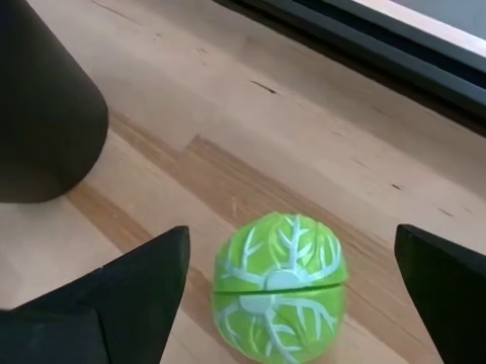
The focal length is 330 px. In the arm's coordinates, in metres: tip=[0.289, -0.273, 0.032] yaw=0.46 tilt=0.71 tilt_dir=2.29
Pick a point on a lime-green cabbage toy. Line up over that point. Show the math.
Lime-green cabbage toy: at (279, 286)
Where the gripper would land: (297, 238)
Error right in the picture ≈ -0.006 m
Error up in the picture ≈ -0.016 m
Picture right, in the arm's axes = (cos(yaw), sin(yaw)) = (cos(0.46), sin(0.46)) = (0.896, 0.444)
Picture up, in the arm's axes = (-sin(yaw), cos(yaw)) = (-0.444, 0.896)
Move = error right · picture right + error up · picture up = -0.006 · (0.896, 0.444) + (-0.016) · (-0.444, 0.896) = (0.002, -0.017) m
Target = tip + move = (0.289, -0.273) + (0.002, -0.017) = (0.291, -0.290) m
Distance to move = √(0.002² + (-0.017)²) = 0.017 m
Already lined up (within 0.02 m)? 0.017 < 0.02, so yes
